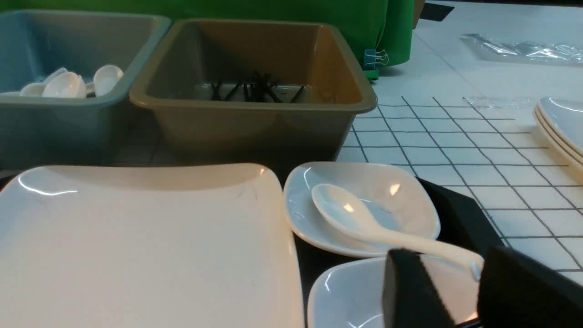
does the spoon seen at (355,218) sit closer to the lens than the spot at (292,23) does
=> Yes
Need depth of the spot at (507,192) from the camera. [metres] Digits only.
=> 0.416
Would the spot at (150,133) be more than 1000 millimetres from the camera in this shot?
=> No
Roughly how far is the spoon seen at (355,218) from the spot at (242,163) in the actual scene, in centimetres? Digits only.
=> 11.9
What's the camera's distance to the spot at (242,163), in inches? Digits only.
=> 15.6
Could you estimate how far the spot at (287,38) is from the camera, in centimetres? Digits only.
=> 58.4
